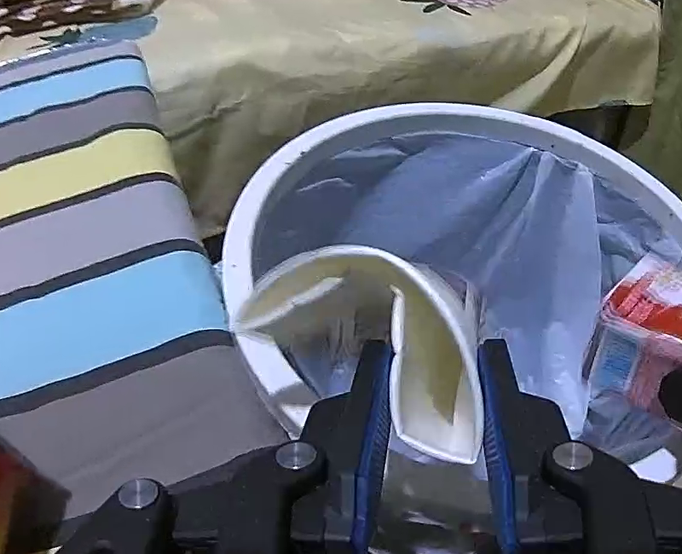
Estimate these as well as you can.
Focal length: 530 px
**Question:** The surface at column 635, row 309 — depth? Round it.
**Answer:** 0.15 m

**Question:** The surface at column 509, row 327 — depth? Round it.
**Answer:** 0.34 m

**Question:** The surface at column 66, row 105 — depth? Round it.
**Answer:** 0.29 m

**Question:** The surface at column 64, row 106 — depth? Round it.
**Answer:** 0.29 m

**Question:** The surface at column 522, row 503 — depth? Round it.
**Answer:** 0.07 m

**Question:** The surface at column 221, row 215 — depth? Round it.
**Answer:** 0.59 m

